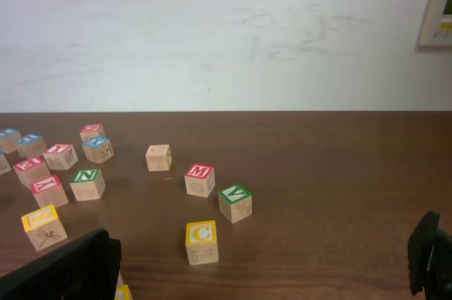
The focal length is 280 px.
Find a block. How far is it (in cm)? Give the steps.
Pixel: (44, 229)
Endpoints: (36, 211), (51, 245)
Size in the image = √((51 − 36)² + (245 − 211)²) = 37 px
Physical size ≈ 4.1 cm
Depth = focal length × physical size ÷ size in the image = 280 × 4.1 ÷ 37 = 31.0 cm
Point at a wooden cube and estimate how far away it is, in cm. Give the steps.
Pixel: (201, 175)
Endpoints: (199, 164), (199, 196)
Size in the image = 196 − 164 = 32 px
Physical size ≈ 4.3 cm
Depth = focal length × physical size ÷ size in the image = 280 × 4.3 ÷ 32 = 37.6 cm
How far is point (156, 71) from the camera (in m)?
0.585
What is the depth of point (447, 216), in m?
0.343
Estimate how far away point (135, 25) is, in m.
0.542
